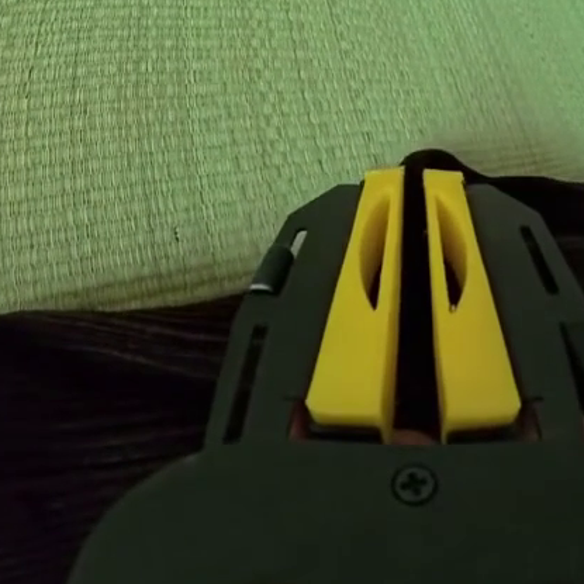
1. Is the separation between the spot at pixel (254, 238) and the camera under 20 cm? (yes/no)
No
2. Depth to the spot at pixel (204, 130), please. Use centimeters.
In this image, the depth of the spot at pixel (204, 130) is roughly 34.7 cm.
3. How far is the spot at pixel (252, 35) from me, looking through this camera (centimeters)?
From the lens, the spot at pixel (252, 35) is about 36.5 cm away.
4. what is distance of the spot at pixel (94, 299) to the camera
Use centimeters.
The camera is separated from the spot at pixel (94, 299) by 31.0 cm.
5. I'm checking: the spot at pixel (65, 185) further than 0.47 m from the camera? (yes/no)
No
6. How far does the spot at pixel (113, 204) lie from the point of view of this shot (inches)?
Measured from the camera, the spot at pixel (113, 204) is 12.6 in away.
